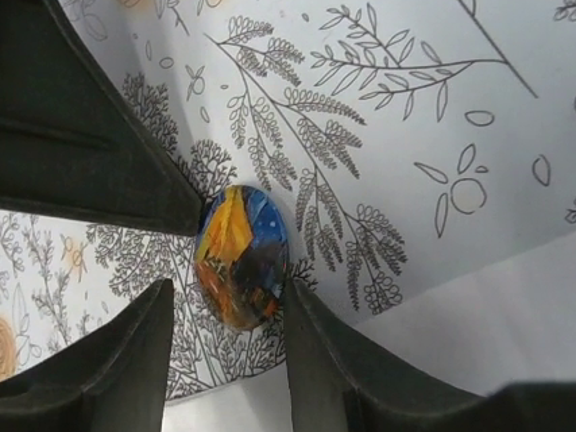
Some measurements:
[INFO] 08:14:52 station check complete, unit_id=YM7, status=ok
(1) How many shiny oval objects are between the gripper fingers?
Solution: Just one.
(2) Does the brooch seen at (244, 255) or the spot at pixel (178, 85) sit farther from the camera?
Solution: spot at pixel (178, 85)
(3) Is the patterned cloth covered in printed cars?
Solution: No, printed leaves and flowers.
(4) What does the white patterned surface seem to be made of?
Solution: It looks like printed fabric or a similar sheet material.
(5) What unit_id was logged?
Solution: The logged unit_id is YM7.
